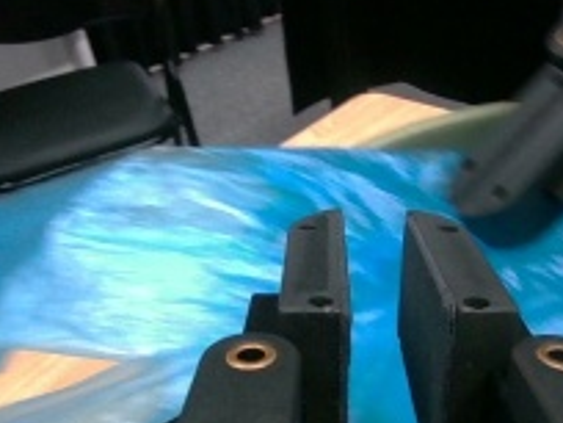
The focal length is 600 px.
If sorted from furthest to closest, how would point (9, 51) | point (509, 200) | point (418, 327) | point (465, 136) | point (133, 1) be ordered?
point (9, 51) → point (133, 1) → point (465, 136) → point (509, 200) → point (418, 327)

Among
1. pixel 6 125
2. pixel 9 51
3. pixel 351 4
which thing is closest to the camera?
pixel 6 125

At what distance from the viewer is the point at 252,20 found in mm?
2630

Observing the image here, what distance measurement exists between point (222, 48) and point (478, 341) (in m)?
2.605

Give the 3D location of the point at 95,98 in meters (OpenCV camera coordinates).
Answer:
(-0.363, -0.220, 1.212)

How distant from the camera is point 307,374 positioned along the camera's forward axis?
7.7cm

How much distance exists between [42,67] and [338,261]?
73.91 inches

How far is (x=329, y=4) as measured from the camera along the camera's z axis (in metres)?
1.443

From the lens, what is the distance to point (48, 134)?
3.640 ft

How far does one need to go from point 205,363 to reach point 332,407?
1.9cm

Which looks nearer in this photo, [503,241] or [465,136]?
[503,241]

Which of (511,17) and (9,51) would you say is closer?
(511,17)

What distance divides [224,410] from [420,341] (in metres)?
0.038

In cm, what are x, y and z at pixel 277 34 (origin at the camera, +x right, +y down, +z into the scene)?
(-1.3, -75.1, 261.0)

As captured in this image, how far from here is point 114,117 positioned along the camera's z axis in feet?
3.713

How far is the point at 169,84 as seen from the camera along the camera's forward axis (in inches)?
45.66

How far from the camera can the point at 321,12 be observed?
1.478m

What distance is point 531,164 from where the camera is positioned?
0.124m

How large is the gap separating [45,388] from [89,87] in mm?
964

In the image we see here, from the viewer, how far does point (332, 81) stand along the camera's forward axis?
1.563 metres

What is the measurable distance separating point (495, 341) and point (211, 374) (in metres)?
0.036

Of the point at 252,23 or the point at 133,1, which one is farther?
the point at 252,23

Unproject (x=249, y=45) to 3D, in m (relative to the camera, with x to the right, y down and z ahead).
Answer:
(-0.127, -0.687, 2.551)
